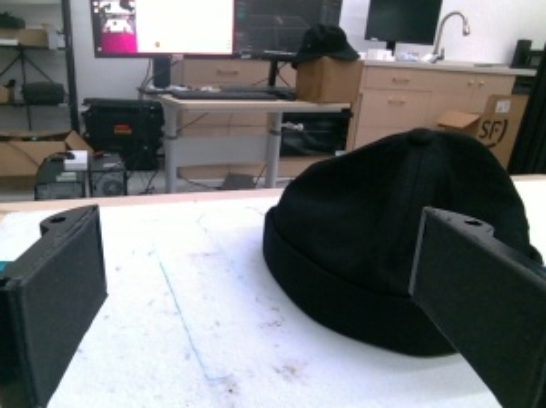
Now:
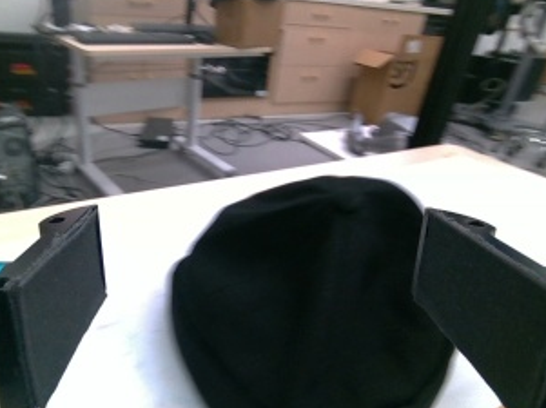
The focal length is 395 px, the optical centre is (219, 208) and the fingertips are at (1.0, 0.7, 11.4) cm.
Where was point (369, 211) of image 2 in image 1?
[439, 145]
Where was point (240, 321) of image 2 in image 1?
[326, 228]
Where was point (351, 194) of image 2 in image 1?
[423, 134]
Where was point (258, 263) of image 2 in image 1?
[342, 193]
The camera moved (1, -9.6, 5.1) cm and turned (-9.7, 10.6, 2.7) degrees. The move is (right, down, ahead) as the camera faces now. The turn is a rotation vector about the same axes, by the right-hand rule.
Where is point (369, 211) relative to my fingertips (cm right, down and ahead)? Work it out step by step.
Match in image 1: (439, 145)
Lens distortion: small
Corrected for the turn = (439, 145) rotated by (9.7, -10.6, -2.7) degrees = (354, 73)
Parallax in y = 73 − 211 = -138 px
Pixels from centre = 73 − 208 = -135 px
Depth = (focal length × move down − pixels from centre × move ahead) ÷ parallax = (395 × (-9.6) − (-135) × 5.1) ÷ (-138) = (-3792 − (-688.5)) ÷ (-138) = -3103.5 ÷ (-138) = 22.5 cm
Right of the camera = (x − centre x) × depth ÷ focal length = (369 − 219) × 22.5 ÷ 395 = 8.5 cm
Down from the camera = (y − centre y) × depth ÷ focal length = (211 − 208) × 22.5 ÷ 395 = 0.2 cm
From the fingertips = (right, down, depth) − fingertips = (8.5, 0.2, 22.5) − (1.0, 0.7, 11.4) = (7.5, -0.5, 11.1) cm
Between the fingers? no
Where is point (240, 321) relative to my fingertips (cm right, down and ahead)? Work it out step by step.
Match in image 1: (326, 228)
Lens distortion: small
Corrected for the turn = (326, 228) rotated by (9.7, -10.6, -2.7) degrees = (250, 158)
Parallax in y = 158 − 321 = -163 px
Pixels from centre = 158 − 208 = -50 px
Depth = (focal length × move down − pixels from centre × move ahead) ÷ parallax = (395 × (-9.6) − (-50) × 5.1) ÷ (-163) = (-3792 − (-255)) ÷ (-163) = -3537 ÷ (-163) = 21.7 cm
Right of the camera = (x − centre x) × depth ÷ focal length = (240 − 219) × 21.7 ÷ 395 = 1.2 cm
Down from the camera = (y − centre y) × depth ÷ focal length = (321 − 208) × 21.7 ÷ 395 = 6.2 cm
From the fingertips = (right, down, depth) − fingertips = (1.2, 6.2, 21.7) − (1.0, 0.7, 11.4) = (0.2, 5.5, 10.3) cm
Between the fingers? no
